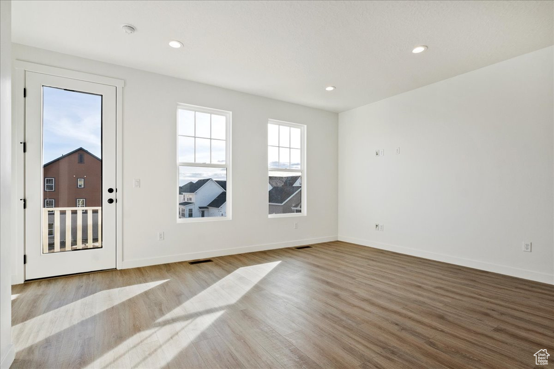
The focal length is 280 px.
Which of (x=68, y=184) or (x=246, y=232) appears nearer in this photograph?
(x=68, y=184)

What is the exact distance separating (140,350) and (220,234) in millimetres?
2741

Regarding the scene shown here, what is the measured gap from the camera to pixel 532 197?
341 centimetres

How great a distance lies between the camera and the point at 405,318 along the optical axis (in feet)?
7.79

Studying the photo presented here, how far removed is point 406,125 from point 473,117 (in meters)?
1.03

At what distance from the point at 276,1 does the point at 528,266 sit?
4.20 meters

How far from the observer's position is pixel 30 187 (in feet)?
10.8

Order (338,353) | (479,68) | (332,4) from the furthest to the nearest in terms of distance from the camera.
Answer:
(479,68) > (332,4) > (338,353)

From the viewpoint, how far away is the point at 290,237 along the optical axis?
5.44 m

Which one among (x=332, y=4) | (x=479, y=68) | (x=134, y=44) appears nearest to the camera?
(x=332, y=4)

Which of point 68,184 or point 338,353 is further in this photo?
point 68,184

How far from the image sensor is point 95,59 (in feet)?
12.0

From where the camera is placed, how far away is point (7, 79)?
171 cm

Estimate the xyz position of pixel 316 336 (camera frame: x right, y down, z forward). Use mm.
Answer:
(300, 1142, 2080)

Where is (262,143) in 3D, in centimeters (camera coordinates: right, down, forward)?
(-26, -76, 511)

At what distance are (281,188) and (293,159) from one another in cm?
66

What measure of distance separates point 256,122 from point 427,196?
3.16 metres

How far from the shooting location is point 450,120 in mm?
4223

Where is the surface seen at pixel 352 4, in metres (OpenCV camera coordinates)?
(0.69, -1.64, 2.52)

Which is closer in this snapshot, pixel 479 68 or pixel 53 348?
pixel 53 348

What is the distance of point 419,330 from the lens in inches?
85.0

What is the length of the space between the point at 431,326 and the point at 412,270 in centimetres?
173

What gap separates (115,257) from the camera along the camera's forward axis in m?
3.75
